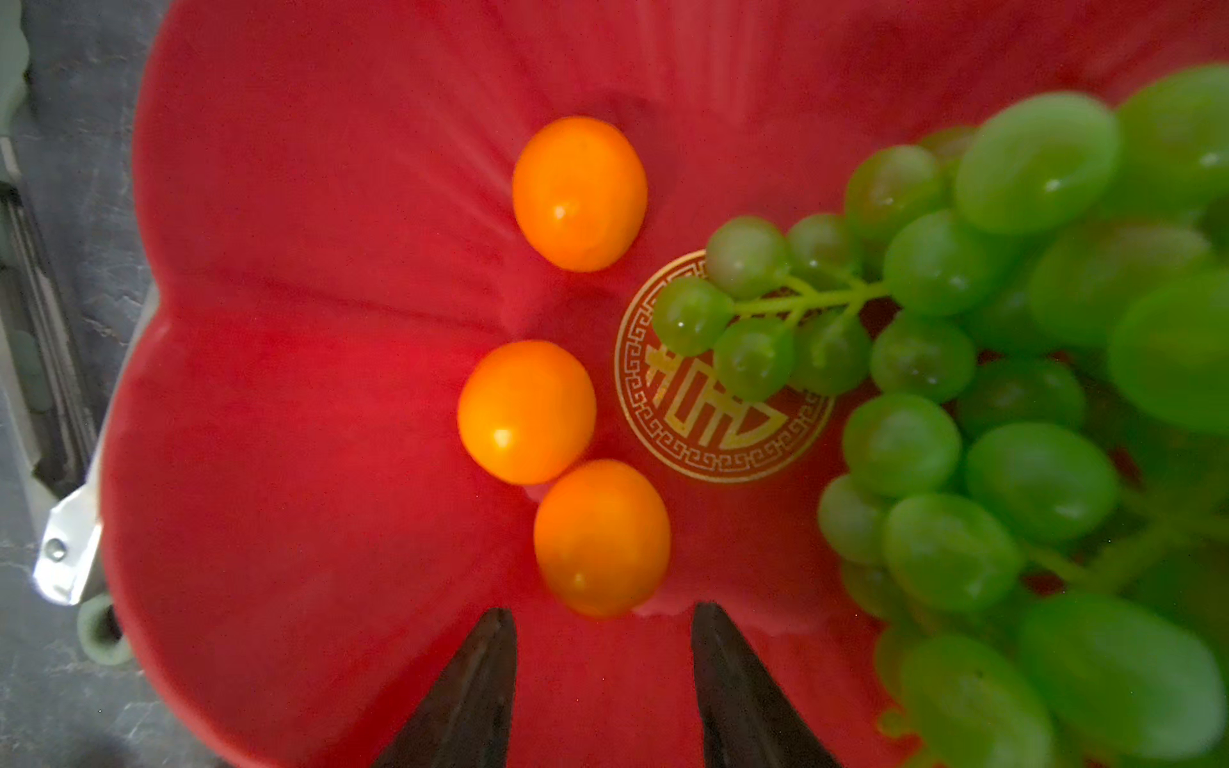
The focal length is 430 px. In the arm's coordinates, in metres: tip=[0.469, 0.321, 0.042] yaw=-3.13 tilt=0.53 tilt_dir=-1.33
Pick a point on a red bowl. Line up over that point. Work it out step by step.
Red bowl: pixel (299, 398)
Where the gripper would land: (596, 626)
Error right in the image ≈ -0.068 m
Error up in the image ≈ 0.048 m
Image right, in the arm's axes = (cos(yaw), sin(yaw)) = (cos(-3.13), sin(-3.13)) = (-1.000, -0.012)
Image up, in the arm's axes = (-sin(yaw), cos(yaw)) = (0.012, -1.000)
Move = error right · image right + error up · image up = -0.068 · (-1.000, -0.012) + 0.048 · (0.012, -1.000) = (0.069, -0.047) m
Target = tip + move = (0.469, 0.321) + (0.069, -0.047) = (0.538, 0.274) m
Length of the move = √(0.069² + (-0.047)²) = 0.083 m
Lined up before the move (within 0.02 m)? 0.083 ≥ 0.02, so no
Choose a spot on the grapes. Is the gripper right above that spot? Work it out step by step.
Grapes: pixel (964, 398)
Where the gripper would land: (596, 626)
Error right in the image ≈ 0.076 m
Error up in the image ≈ 0.047 m
Image right, in the arm's axes = (cos(yaw), sin(yaw)) = (cos(-3.13), sin(-3.13)) = (-1.000, -0.012)
Image up, in the arm's axes = (-sin(yaw), cos(yaw)) = (0.012, -1.000)
Move = error right · image right + error up · image up = 0.076 · (-1.000, -0.012) + 0.047 · (0.012, -1.000) = (-0.075, -0.048) m
Target = tip + move = (0.469, 0.321) + (-0.075, -0.048) = (0.394, 0.273) m
Length of the move = √((-0.075)² + (-0.048)²) = 0.089 m
Lined up (within 0.02 m)? 0.089 ≥ 0.02, so no
